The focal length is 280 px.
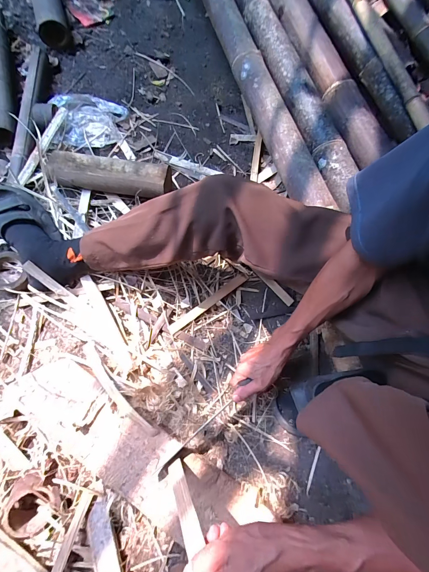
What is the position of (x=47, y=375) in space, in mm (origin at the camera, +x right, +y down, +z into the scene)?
(-319, 168, 559)

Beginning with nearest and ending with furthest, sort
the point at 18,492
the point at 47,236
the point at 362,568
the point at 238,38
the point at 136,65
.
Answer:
1. the point at 362,568
2. the point at 18,492
3. the point at 47,236
4. the point at 238,38
5. the point at 136,65

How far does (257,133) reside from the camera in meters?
0.778

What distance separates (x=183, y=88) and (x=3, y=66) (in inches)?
19.38

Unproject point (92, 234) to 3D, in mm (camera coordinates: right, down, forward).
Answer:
(-231, -101, 530)

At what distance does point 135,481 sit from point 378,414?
44.8 cm

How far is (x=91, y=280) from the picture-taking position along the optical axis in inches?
24.21

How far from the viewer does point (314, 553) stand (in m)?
0.310

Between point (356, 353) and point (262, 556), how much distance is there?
11.08 inches

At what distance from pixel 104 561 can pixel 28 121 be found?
96.6cm

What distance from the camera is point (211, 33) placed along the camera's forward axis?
35.18 inches

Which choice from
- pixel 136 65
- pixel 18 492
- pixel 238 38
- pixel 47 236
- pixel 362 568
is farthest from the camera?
pixel 136 65

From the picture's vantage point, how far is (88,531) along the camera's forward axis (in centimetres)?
54.5

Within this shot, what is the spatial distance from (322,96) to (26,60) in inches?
34.91

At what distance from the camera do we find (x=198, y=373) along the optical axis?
0.616m

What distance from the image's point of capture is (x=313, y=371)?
0.648 meters

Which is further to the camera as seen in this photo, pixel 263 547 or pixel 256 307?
pixel 256 307

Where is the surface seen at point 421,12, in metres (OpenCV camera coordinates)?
(0.653, -0.863, 0.786)

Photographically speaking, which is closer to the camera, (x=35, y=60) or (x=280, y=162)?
(x=280, y=162)

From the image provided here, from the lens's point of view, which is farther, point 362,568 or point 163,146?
point 163,146

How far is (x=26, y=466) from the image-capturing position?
566 millimetres

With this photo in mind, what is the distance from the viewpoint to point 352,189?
0.361 meters

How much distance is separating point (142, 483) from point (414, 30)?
1.385 meters
